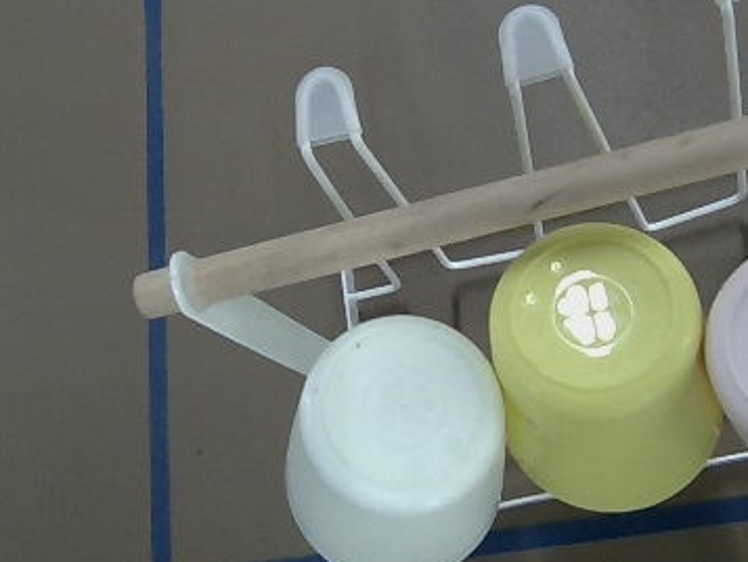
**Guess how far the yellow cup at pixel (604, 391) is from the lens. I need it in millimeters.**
248

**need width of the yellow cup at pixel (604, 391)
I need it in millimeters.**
54

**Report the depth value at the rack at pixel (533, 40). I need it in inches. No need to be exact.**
11

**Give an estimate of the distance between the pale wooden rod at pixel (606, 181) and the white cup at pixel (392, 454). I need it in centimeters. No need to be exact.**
9

